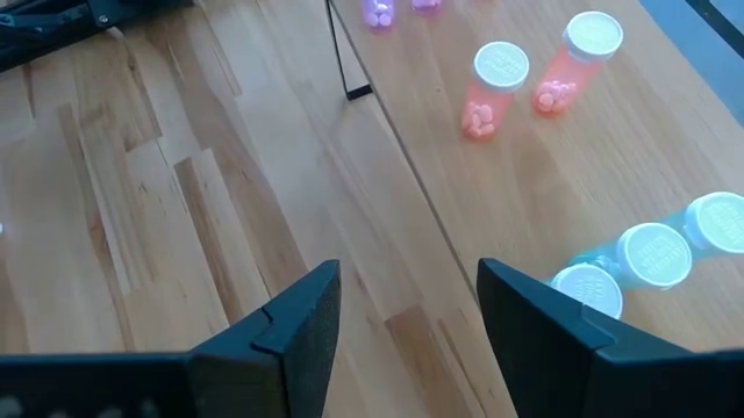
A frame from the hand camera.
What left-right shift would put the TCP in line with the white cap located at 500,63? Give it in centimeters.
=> right: 4.8 centimeters
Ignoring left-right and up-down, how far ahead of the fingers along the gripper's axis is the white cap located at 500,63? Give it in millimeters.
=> 100 millimeters
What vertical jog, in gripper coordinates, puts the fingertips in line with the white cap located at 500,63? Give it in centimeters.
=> up: 5.8 centimeters
